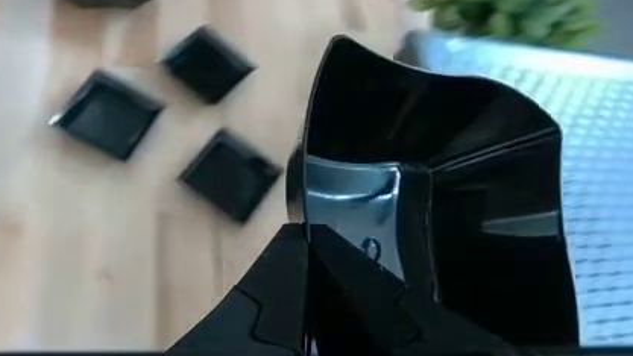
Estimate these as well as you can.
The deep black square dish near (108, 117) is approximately 6 cm in width.
